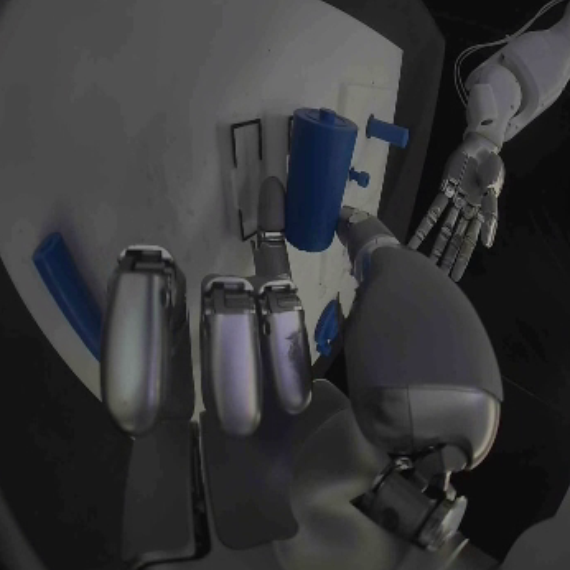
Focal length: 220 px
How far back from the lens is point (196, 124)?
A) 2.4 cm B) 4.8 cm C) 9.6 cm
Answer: C
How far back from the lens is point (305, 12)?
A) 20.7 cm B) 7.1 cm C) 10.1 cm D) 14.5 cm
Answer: C
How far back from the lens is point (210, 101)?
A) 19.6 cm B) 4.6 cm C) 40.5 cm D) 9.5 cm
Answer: D
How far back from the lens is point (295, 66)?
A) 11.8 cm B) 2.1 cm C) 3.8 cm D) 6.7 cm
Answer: A
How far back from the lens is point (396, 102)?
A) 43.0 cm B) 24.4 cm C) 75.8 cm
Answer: B
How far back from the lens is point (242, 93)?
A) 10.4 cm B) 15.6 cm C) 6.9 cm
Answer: A
